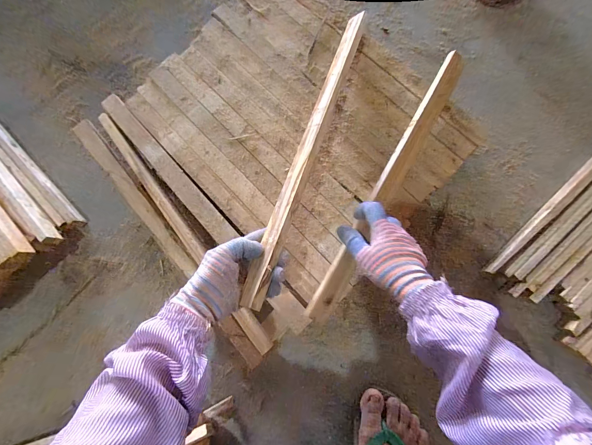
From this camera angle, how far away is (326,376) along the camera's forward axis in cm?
49.2

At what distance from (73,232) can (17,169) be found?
16.3 cm

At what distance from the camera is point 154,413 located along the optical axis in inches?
10.37

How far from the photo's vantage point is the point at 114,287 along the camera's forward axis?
21.44 inches

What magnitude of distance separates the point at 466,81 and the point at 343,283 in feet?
1.580

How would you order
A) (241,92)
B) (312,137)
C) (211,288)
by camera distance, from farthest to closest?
(241,92) > (312,137) > (211,288)

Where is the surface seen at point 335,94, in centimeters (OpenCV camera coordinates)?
(6.1, -19.5, 46.1)

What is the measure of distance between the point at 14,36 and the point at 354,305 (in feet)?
3.024

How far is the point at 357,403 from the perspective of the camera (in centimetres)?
47.6

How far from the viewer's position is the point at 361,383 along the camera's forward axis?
0.481 m

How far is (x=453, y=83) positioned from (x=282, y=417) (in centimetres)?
61.7

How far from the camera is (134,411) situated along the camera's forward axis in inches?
10.22

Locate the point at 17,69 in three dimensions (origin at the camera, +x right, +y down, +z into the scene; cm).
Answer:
(-61.8, -33.8, 66.7)

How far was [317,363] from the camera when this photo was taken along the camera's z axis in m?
0.495

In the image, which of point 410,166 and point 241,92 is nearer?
point 410,166

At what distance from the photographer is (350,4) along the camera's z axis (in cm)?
64.9

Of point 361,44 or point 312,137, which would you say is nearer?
point 312,137

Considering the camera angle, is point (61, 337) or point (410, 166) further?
point (61, 337)

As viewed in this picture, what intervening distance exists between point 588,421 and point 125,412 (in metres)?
0.374

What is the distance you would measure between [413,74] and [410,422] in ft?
1.878

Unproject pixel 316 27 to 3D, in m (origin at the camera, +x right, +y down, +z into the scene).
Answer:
(0.038, -0.364, 0.562)

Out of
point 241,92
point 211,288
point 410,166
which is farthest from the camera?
point 241,92

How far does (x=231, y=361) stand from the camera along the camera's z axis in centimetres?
49.4
